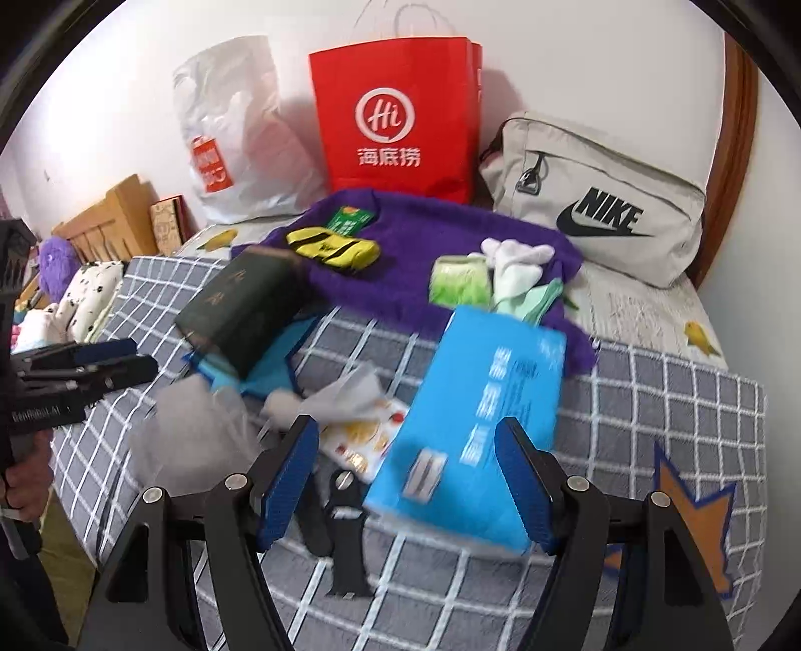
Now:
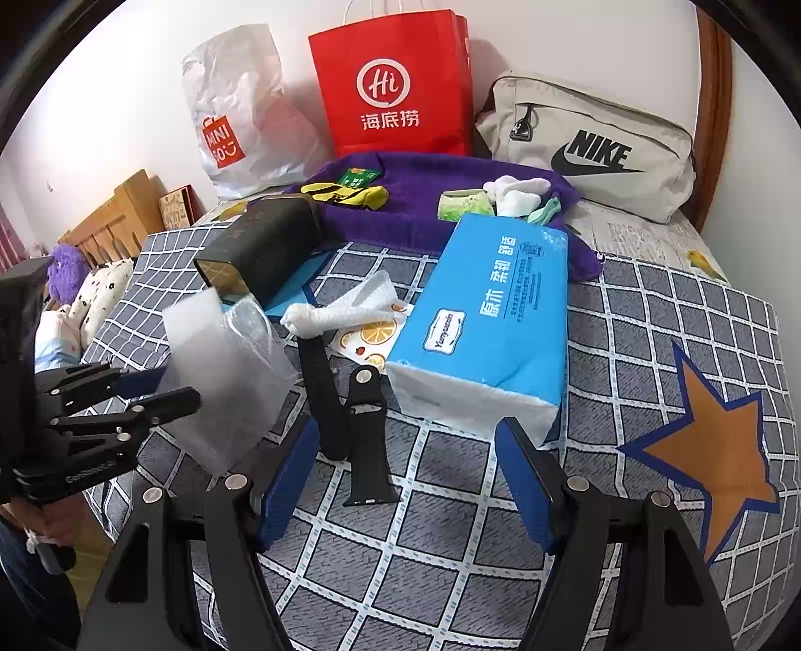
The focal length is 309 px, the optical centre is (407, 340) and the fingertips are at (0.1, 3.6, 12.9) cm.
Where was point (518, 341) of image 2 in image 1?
[495, 493]
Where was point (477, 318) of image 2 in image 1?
[457, 467]
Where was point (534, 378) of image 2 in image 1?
[506, 530]
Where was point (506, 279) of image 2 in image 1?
[494, 412]
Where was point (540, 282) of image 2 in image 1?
[529, 414]
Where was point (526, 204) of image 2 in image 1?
[527, 282]
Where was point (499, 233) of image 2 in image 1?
[493, 342]
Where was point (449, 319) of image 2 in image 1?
[430, 464]
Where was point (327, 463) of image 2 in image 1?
[310, 558]
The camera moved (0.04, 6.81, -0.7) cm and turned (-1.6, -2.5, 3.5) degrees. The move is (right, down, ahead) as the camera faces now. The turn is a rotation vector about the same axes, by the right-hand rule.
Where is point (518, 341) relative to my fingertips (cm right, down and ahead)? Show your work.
Same point in image 1: (495, 493)
Lens distortion: too large to triangulate
Depth by eye ≈ 14.4 cm
Right of the camera ≈ 5.5 cm
Down from the camera ≈ 0.0 cm
From the fingertips = (right, down, depth) - fingertips = (5.5, 0.0, 14.4) - (0.1, 3.6, 12.9) = (5.4, -3.6, 1.5) cm
If I closed now, would that point be between the fingertips? no
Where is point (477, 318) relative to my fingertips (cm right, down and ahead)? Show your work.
Same point in image 1: (457, 467)
Lens distortion: small
Without the rotation = (457, 467) rotated by (1.6, 2.5, -3.5) degrees = (478, 454)
Shift in y = 454 - 318 = 136 px
Pixels from centre = 454 - 340 = 114 px
Depth = (focal length × move down - pixels from centre × move ahead) / shift = (309 × 6.81 - 114 × (-0.7)) / 136 = (2104.29 - (-79.8)) / 136 = 2184.09 / 136 = 16.1 cm
Right of the camera = (x - centre x) × depth / focal length = (477 - 407) × 16.1 / 309 = 3.6 cm
Down from the camera = (y - centre y) × depth / focal length = (318 - 340) × 16.1 / 309 = -1.1 cm
From the fingertips = (right, down, depth) - fingertips = (3.6, -1.1, 16.1) - (0.1, 3.6, 12.9) = (3.5, -4.7, 3.2) cm
If I closed now, would that point be between the fingertips? no
